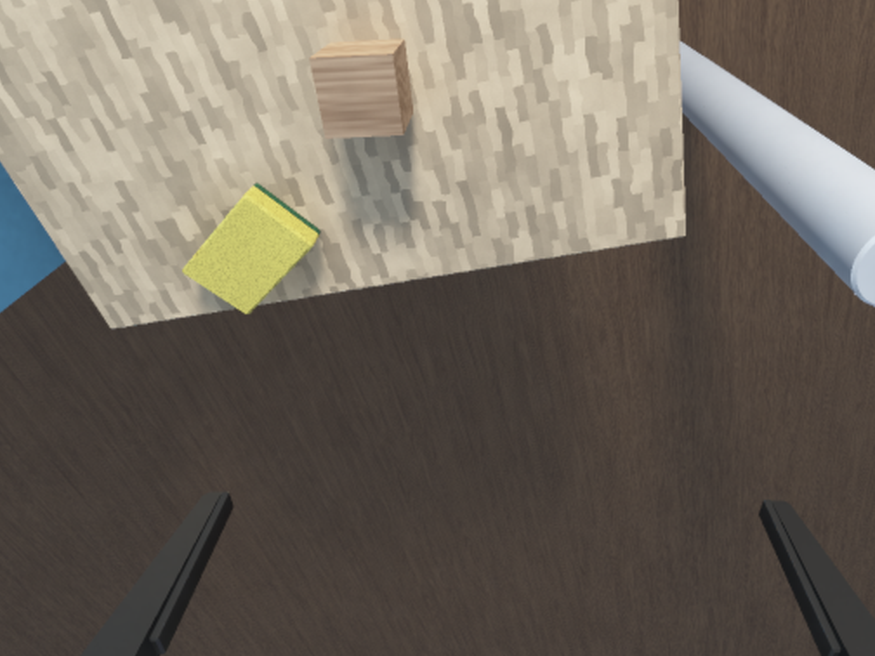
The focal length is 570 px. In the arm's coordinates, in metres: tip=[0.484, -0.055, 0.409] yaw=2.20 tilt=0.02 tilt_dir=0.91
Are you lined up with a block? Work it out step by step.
Block: pixel (363, 87)
Spot straight below the gripper: (498, 70)
Offset right in the picture ≈ -0.087 m
Offset up in the picture ≈ 0.001 m
Picture right, in the arm's axes = (cos(yaw), sin(yaw)) = (cos(2.20), sin(2.20)) = (-0.589, 0.808)
Picture up, in the arm's axes = (-sin(yaw), cos(yaw)) = (-0.808, -0.589)
Move = offset right × picture right + offset up × picture up = -0.087 × (-0.589, 0.808) + 0.001 × (-0.808, -0.589) = (0.050, -0.071) m
Goal = tip + move = (0.484, -0.055) + (0.050, -0.071) = (0.534, -0.126) m
Distance to move = √(0.050² + (-0.071)²) = 0.087 m
Lined up (within 0.02 m)? 0.087 ≥ 0.02, so no
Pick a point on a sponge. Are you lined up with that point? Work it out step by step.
Sponge: pixel (252, 249)
Spot straight below the gripper: (498, 70)
Offset right in the picture ≈ -0.197 m
Offset up in the picture ≈ -0.136 m
Picture right, in the arm's axes = (cos(yaw), sin(yaw)) = (cos(2.20), sin(2.20)) = (-0.589, 0.808)
Picture up, in the arm's axes = (-sin(yaw), cos(yaw)) = (-0.808, -0.589)
Move = offset right × picture right + offset up × picture up = -0.197 × (-0.589, 0.808) + (-0.136) × (-0.808, -0.589) = (0.226, -0.079) m
Goal = tip + move = (0.484, -0.055) + (0.226, -0.079) = (0.710, -0.134) m
Distance to move = √(0.226² + (-0.079)²) = 0.239 m
Lined up (within 0.02 m)? 0.239 ≥ 0.02, so no
